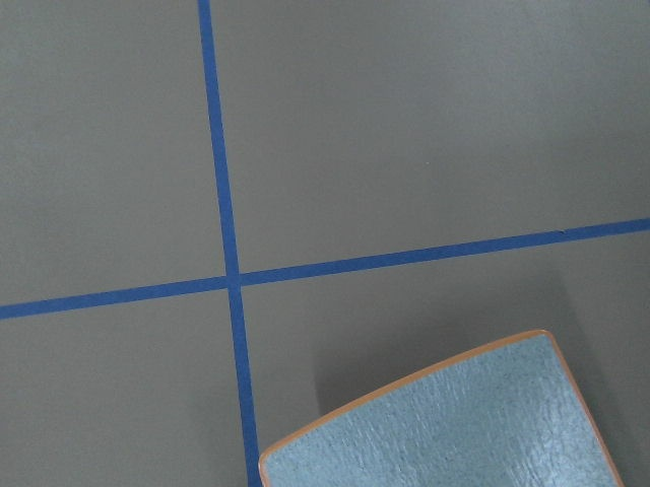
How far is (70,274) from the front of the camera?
1.194ft

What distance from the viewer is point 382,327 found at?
37.0cm

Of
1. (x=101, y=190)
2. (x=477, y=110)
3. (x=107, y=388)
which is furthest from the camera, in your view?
(x=477, y=110)

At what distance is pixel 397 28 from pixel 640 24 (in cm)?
22.2

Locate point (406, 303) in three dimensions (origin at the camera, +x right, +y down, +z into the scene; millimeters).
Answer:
(65, 46, 374)

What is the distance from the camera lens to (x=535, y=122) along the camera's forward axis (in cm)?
40.3

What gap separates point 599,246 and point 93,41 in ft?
1.492

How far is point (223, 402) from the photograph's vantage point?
1.164 ft

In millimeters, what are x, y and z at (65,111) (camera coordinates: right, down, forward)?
(-212, -110, 384)

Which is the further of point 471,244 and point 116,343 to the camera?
point 471,244

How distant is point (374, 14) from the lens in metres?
0.411

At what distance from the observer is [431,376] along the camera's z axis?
30.7 centimetres

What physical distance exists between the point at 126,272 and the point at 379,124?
0.236 meters

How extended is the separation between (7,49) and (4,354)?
250mm

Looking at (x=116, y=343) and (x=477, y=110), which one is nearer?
(x=116, y=343)

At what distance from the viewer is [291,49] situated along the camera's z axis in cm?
40.2

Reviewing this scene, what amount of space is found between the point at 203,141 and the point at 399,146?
0.530 feet

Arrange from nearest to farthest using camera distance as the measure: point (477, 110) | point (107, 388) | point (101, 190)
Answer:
point (107, 388), point (101, 190), point (477, 110)

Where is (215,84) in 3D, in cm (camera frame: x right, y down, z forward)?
(-9.1, -13.5, 39.4)

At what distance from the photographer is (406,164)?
0.391m

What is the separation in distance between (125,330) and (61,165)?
0.142 meters

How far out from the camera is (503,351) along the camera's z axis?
0.311 meters

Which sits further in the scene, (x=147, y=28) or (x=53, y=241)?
(x=147, y=28)
